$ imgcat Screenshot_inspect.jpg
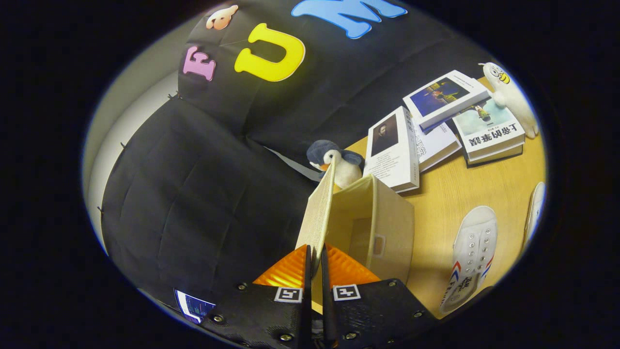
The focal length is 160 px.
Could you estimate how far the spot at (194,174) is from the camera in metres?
0.787 m

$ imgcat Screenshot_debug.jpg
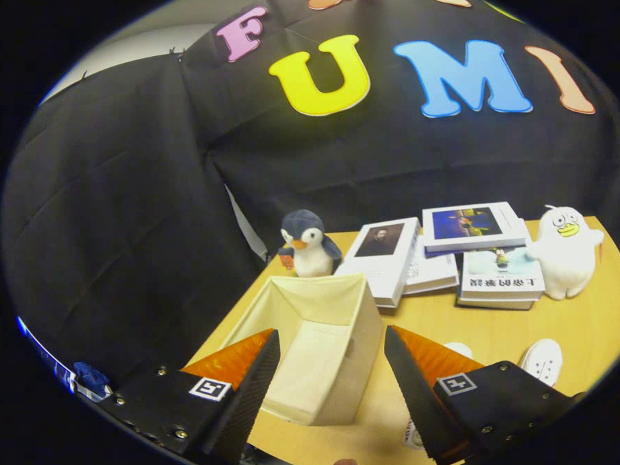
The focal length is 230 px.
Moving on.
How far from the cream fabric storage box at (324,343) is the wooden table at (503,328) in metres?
0.378 m

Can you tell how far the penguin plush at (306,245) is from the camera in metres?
0.546 m

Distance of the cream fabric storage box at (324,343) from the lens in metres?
0.435 m

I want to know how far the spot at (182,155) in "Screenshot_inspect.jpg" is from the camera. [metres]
0.764 m

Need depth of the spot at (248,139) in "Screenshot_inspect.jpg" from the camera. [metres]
1.052 m

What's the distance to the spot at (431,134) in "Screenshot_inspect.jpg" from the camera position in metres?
0.289 m

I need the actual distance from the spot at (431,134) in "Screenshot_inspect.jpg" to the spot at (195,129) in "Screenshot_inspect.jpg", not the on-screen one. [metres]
1.293 m

